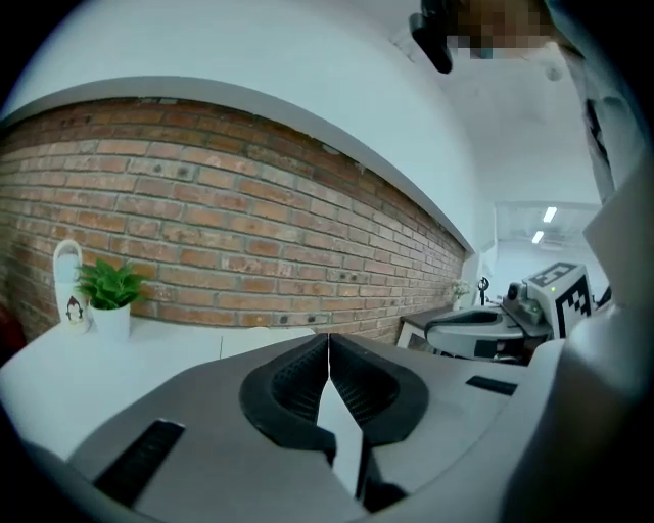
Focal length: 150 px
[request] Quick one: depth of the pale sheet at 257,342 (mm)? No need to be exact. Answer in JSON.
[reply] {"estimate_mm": 416}
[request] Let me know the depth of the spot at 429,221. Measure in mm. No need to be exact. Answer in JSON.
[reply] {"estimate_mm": 1014}
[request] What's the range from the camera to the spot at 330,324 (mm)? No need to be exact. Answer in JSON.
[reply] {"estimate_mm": 644}
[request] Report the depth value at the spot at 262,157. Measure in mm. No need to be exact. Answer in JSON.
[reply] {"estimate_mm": 430}
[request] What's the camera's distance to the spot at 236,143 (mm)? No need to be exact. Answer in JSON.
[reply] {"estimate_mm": 381}
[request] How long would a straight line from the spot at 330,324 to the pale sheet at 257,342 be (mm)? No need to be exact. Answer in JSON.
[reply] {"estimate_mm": 325}
